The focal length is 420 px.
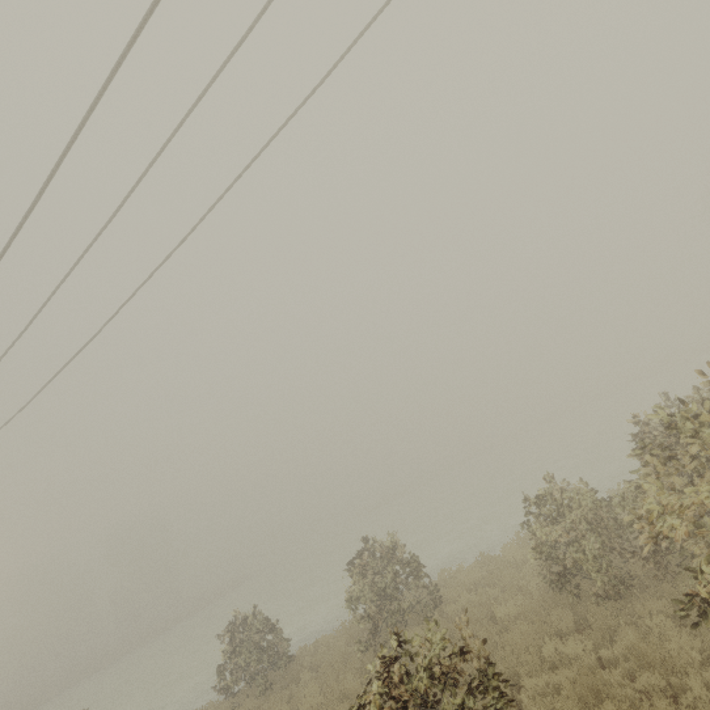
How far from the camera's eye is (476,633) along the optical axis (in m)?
11.0

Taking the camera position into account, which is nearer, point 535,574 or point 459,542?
point 535,574

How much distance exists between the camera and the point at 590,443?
34536mm

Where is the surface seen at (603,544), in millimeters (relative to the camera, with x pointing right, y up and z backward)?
(5630, -4305, -9953)

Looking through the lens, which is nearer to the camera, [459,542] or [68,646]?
[459,542]

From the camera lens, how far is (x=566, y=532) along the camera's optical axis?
1019cm

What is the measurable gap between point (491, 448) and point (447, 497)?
2808 centimetres

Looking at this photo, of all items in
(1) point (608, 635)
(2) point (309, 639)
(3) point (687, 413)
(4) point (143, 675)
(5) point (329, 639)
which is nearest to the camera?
(3) point (687, 413)

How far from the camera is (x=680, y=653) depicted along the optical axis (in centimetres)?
683

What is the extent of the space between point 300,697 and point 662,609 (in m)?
9.30

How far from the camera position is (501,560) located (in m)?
14.6

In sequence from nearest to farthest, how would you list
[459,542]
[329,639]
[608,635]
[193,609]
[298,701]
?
1. [608,635]
2. [298,701]
3. [329,639]
4. [459,542]
5. [193,609]

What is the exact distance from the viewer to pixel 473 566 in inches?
612

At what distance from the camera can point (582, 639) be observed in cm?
861

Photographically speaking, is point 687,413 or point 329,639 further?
point 329,639
